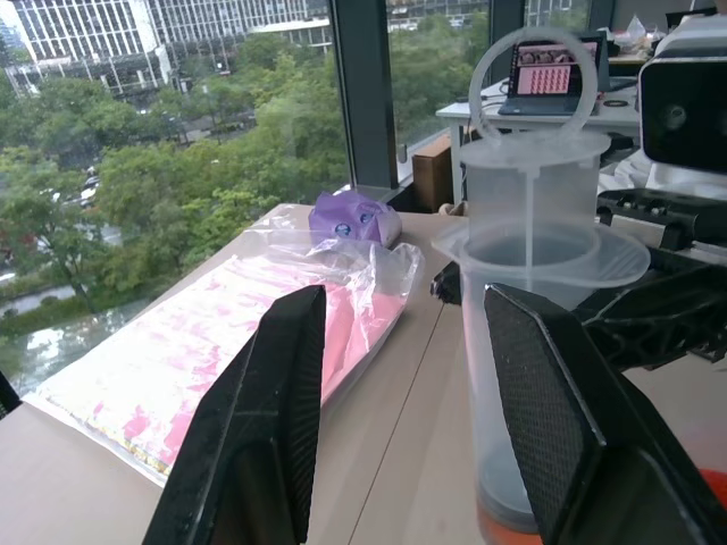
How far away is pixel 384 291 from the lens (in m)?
0.511

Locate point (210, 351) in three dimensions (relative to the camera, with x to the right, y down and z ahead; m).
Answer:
(-0.155, 0.077, 0.455)

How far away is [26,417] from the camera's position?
41.9 centimetres

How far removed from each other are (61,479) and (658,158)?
452 mm

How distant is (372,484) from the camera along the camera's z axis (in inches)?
13.18

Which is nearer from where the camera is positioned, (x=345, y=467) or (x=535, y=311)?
(x=535, y=311)

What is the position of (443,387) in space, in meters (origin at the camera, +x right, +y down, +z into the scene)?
(0.073, 0.102, 0.410)

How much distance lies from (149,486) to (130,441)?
0.156 ft

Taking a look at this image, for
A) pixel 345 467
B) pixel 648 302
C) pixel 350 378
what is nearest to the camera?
pixel 648 302

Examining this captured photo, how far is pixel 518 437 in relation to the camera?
0.083 m

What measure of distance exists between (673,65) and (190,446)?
17.4 cm

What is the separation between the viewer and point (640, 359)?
0.110 m

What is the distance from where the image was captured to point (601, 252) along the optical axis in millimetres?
143

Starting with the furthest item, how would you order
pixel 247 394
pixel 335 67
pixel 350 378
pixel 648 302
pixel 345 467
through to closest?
pixel 335 67
pixel 350 378
pixel 345 467
pixel 648 302
pixel 247 394

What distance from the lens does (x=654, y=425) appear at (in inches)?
2.39

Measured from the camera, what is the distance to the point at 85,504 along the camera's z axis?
33.8cm

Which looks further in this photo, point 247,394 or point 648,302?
point 648,302

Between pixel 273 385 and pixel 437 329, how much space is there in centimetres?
42.7

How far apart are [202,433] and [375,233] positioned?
0.559 meters

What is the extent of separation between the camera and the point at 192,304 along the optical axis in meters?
0.535

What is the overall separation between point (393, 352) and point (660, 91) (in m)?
0.343

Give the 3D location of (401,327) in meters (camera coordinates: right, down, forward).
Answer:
(0.041, 0.056, 0.487)

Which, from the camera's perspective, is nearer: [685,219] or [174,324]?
[685,219]
